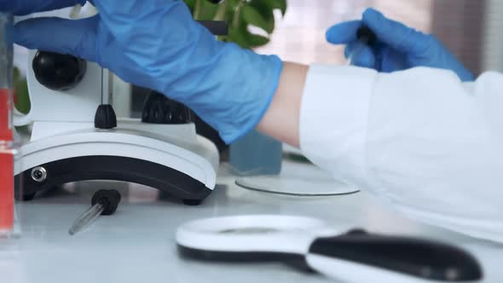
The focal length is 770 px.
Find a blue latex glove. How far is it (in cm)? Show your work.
Pixel: (395, 46)
Edge pixels: (330, 29), (471, 73)
Size in the image = √((471 - 330)² + (73 - 29)²) = 148 px
True size ≈ 16.9 cm
Depth = focal length · true size / size in the image = 770 · 16.9 / 148 = 87.9 cm
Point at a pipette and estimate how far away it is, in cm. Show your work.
Pixel: (97, 210)
Edge pixels: (69, 233), (118, 192)
Size in the image = √((118 - 69)² + (233 - 192)²) = 64 px
True size ≈ 4.9 cm
Depth = focal length · true size / size in the image = 770 · 4.9 / 64 = 59.0 cm
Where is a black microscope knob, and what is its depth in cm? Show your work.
Pixel: (58, 70)
Edge pixels: (31, 65), (84, 74)
Size in the image = √((84 - 31)² + (74 - 65)²) = 54 px
True size ≈ 4.5 cm
Depth = focal length · true size / size in the image = 770 · 4.5 / 54 = 64.2 cm
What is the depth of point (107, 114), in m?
0.641
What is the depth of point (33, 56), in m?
0.645
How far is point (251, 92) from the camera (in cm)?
53.9
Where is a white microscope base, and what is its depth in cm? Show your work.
Pixel: (120, 158)
Edge pixels: (21, 154), (217, 163)
Size in the image = √((217 - 21)² + (163 - 154)²) = 196 px
True size ≈ 15.9 cm
Depth = focal length · true size / size in the image = 770 · 15.9 / 196 = 62.5 cm
